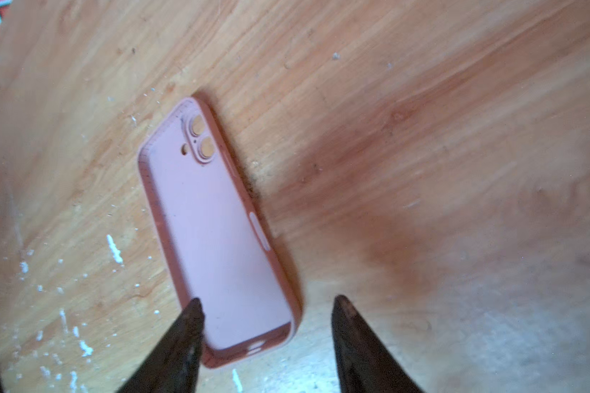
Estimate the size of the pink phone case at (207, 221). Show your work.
Physical size ≈ 15.3 cm
Endpoints: (167, 117), (258, 353)
Apparent size = √((258 − 167)² + (353 − 117)²) = 253 px
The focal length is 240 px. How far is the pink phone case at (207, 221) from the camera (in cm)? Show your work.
Distance from the camera = focal length × physical size / apparent size = 240 × 15.3 / 253 = 14.5 cm
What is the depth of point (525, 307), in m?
0.089
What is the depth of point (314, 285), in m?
0.125
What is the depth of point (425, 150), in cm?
10.7
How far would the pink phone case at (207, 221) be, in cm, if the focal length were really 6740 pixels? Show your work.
Distance from the camera = focal length × physical size / apparent size = 6740 × 15.3 / 253 = 407.6 cm
